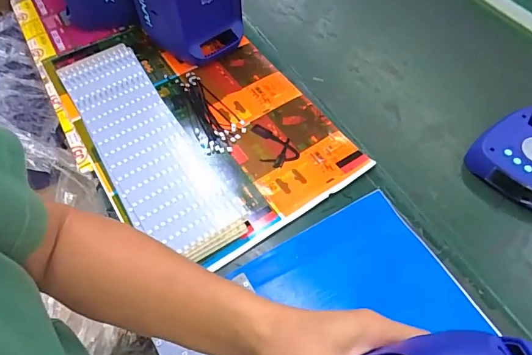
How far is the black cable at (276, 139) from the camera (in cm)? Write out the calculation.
Endpoints: (249, 130), (299, 154)
True span ≈ 9.3 cm
Span in pixels = √((299 − 249)² + (154 − 130)²) = 55 px
Focal length ≈ 400 px
Distance from the camera = focal length × true span / span in pixels = 400 × 9.3 / 55 = 67.6 cm
